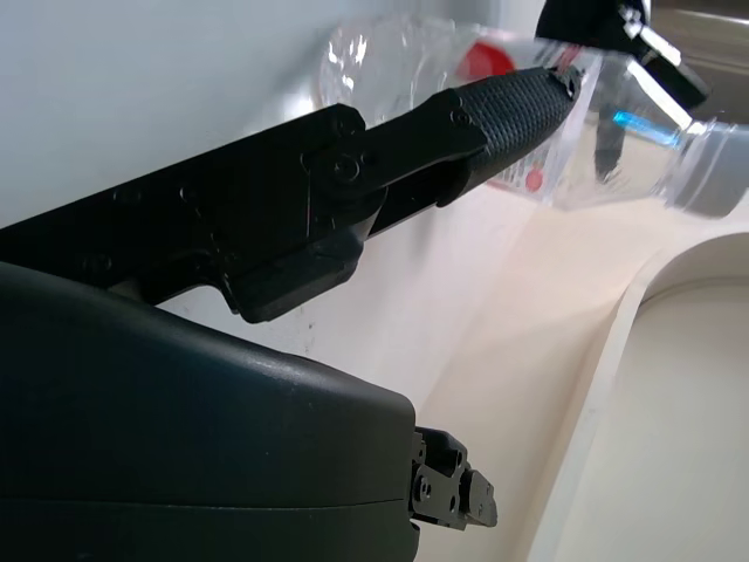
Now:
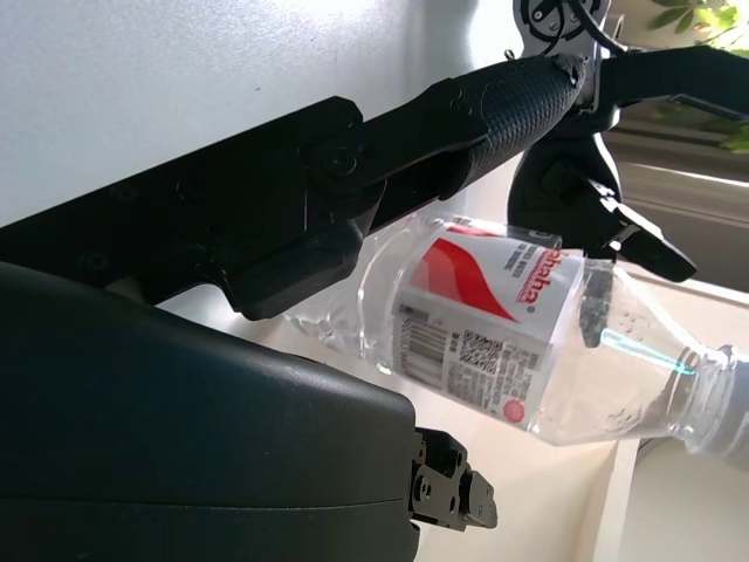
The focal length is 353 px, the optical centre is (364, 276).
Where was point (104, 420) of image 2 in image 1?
on the gripper
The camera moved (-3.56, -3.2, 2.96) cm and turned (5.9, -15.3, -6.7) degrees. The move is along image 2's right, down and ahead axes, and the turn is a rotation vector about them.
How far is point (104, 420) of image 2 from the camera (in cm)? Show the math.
Same point in image 1: it moves with the camera, so can't triangulate
Depth by eye ≈ 4.3 cm
